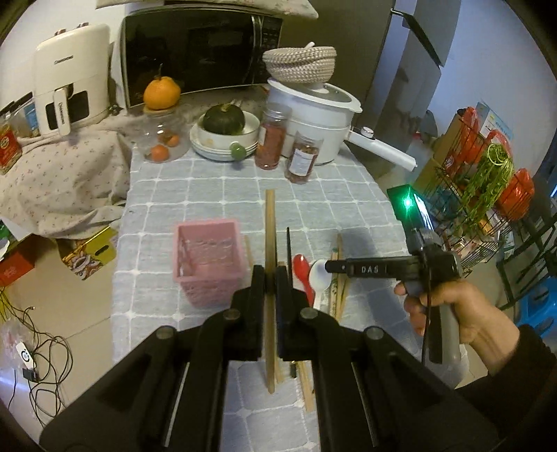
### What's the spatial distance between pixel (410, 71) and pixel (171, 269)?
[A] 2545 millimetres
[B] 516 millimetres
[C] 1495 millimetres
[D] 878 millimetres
D

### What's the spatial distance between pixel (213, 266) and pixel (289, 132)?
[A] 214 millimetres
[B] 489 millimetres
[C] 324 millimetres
C

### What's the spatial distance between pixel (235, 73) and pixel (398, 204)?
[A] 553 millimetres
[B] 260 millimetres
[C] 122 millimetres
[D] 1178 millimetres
A

